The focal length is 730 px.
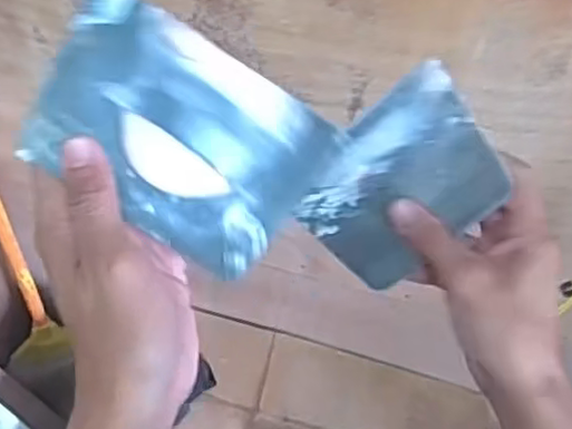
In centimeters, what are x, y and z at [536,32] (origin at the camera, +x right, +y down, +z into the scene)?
(21.9, -15.9, 64.7)

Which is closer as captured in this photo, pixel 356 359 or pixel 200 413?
pixel 200 413

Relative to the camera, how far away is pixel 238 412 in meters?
1.204

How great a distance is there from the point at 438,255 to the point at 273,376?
0.865 m

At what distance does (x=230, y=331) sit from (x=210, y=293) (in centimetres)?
10.1

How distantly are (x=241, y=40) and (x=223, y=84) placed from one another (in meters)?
0.388

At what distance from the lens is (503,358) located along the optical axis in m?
0.412

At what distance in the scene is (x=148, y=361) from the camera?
0.310 m

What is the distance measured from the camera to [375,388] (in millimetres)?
1314

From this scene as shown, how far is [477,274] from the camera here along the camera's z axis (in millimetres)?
420

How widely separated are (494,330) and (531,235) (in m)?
0.060

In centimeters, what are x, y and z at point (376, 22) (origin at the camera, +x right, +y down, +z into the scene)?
(8.3, -17.6, 67.4)

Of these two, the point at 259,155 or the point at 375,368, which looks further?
the point at 375,368

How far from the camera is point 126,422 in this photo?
12.17 inches

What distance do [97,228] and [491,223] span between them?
0.262 meters

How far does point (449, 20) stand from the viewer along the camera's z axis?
652mm

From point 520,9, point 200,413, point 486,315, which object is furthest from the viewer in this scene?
point 200,413

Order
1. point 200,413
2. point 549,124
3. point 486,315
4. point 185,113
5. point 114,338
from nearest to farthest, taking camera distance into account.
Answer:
point 114,338 → point 185,113 → point 486,315 → point 549,124 → point 200,413

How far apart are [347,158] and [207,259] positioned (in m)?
0.149

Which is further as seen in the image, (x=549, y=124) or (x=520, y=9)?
(x=549, y=124)

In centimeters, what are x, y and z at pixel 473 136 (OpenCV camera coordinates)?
(11.3, -4.7, 44.6)

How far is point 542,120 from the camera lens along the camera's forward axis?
726mm

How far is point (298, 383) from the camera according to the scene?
4.190 ft
